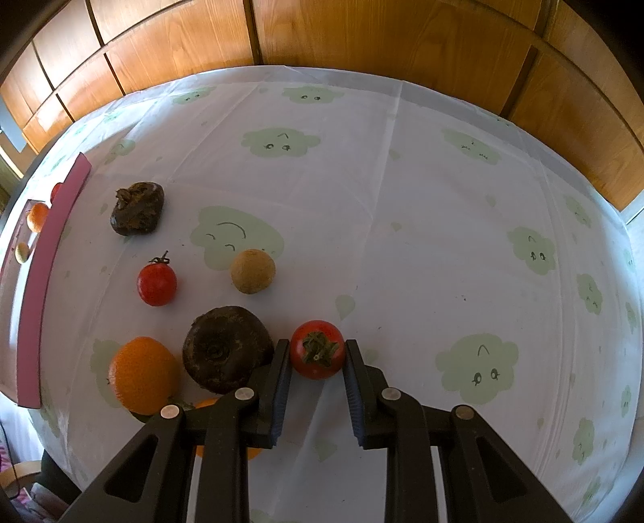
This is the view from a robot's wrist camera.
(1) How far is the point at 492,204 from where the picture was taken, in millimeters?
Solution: 161 millimeters.
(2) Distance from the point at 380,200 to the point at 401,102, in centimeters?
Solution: 15.8 centimeters.
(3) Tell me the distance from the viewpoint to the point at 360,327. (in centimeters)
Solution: 12.9 centimeters.
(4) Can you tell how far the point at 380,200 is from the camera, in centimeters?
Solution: 15.9 centimeters.
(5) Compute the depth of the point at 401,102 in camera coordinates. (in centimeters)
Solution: 21.0 centimeters.
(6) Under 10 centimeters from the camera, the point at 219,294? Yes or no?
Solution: No.
